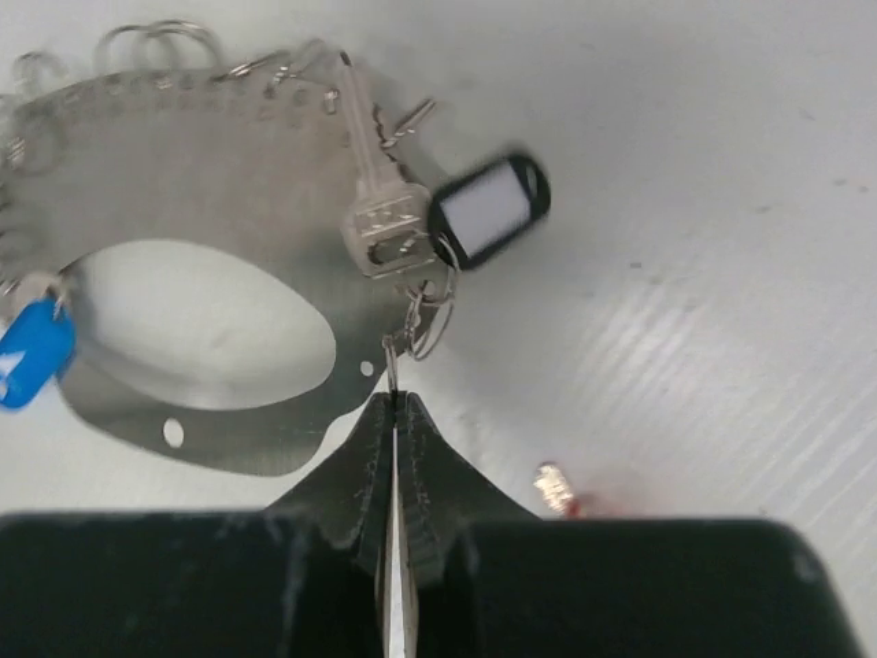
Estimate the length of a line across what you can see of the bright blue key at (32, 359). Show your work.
Real size ≈ 2.0 cm
Endpoints: (6, 332), (51, 378)
Size in the image = √((51 - 6)² + (378 - 332)²) = 64 px
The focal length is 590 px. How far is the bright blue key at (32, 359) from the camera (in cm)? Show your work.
Distance = focal length · real size / size in the image = 590 · 2.0 / 64 = 18.4 cm
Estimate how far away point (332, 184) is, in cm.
17.1
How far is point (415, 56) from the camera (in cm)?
16.7
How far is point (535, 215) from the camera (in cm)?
15.9
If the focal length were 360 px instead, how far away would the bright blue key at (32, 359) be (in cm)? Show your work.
Distance = focal length · real size / size in the image = 360 · 2.0 / 64 = 11.2 cm
